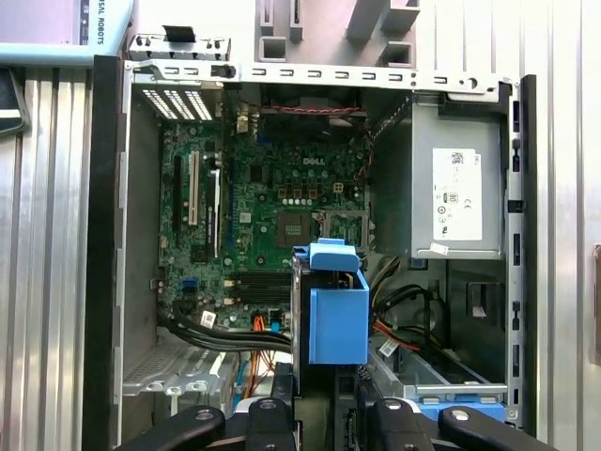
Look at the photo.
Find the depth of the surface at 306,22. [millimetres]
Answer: 465 mm
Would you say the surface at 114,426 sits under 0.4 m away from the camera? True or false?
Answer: True
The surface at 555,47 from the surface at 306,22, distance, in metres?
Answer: 0.333 m
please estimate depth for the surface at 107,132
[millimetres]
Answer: 285 mm
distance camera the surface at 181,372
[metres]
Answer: 0.338 m
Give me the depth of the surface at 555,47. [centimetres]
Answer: 48.8 cm
